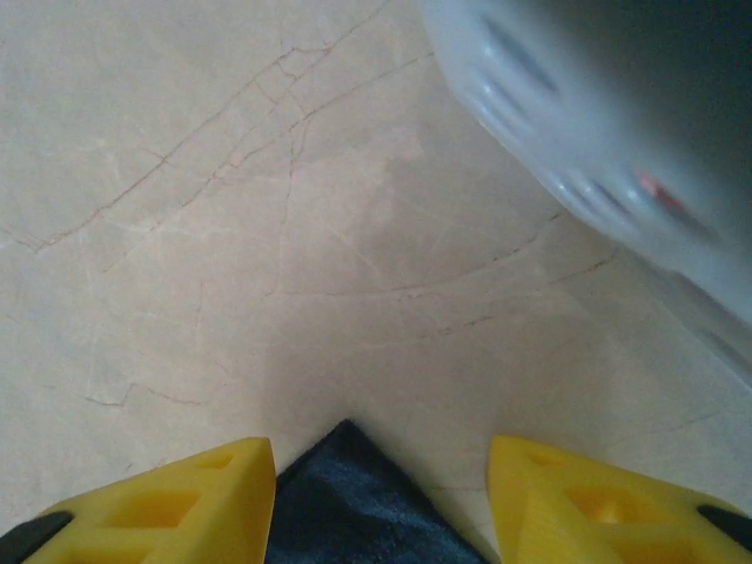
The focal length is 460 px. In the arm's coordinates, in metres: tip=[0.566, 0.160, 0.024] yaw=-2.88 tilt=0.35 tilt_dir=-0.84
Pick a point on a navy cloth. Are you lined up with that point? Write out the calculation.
Navy cloth: pixel (348, 508)
Going straight down, the gripper lands at: (380, 448)
Offset right in the picture ≈ -0.007 m
Offset up in the picture ≈ -0.015 m
Picture right, in the arm's axes = (cos(yaw), sin(yaw)) = (cos(-2.88), sin(-2.88)) = (-0.966, -0.259)
Picture up, in the arm's axes = (-sin(yaw), cos(yaw)) = (0.259, -0.966)
Move = offset right · picture right + offset up · picture up = -0.007 · (-0.966, -0.259) + (-0.015) · (0.259, -0.966) = (0.003, 0.016) m
Target = tip + move = (0.566, 0.160) + (0.003, 0.016) = (0.569, 0.176) m
Length of the move = √(0.003² + 0.016²) = 0.016 m
Lined up (within 0.02 m)? 0.016 < 0.02, so yes
